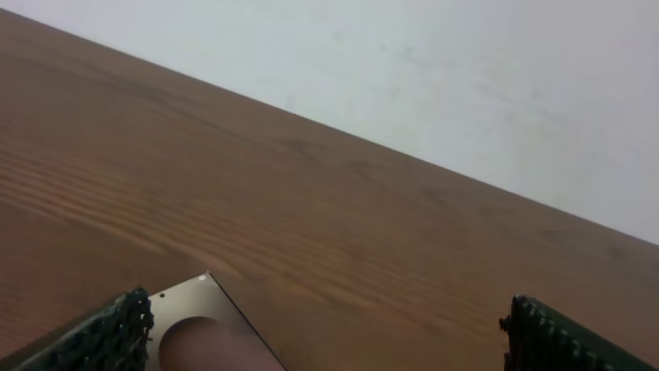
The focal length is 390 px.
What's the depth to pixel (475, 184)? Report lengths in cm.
About 64.5 cm.

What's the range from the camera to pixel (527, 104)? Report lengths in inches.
About 23.2 in.

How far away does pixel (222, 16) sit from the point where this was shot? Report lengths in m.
About 0.536 m.

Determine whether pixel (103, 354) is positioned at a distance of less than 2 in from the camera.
No.

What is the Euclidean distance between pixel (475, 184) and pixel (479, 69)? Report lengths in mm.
About 188 mm.

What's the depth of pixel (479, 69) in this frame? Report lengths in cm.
About 56.4 cm.

